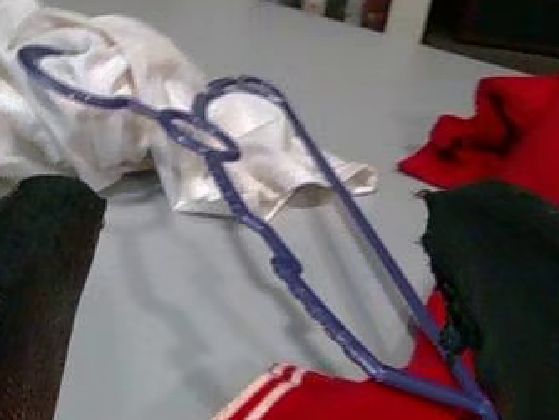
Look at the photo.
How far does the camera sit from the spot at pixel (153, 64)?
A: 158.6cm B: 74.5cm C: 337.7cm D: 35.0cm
D
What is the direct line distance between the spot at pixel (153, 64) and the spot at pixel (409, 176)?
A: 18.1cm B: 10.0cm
A
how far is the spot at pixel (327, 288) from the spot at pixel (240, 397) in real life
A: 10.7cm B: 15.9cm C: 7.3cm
A
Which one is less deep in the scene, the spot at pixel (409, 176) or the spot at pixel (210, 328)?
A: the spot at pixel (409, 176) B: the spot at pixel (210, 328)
B
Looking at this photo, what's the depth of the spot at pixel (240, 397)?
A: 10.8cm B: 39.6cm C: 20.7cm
C
